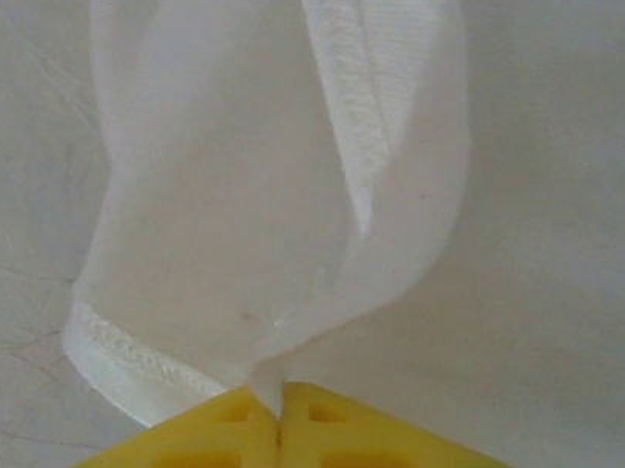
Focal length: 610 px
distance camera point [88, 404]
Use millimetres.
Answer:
144 millimeters
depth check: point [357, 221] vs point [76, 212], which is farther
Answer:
point [76, 212]
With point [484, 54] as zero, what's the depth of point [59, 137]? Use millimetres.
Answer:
33 millimeters
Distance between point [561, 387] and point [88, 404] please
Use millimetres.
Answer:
105 millimeters
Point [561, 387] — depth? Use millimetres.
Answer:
98 millimeters
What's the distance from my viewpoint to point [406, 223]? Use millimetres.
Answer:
92 millimeters
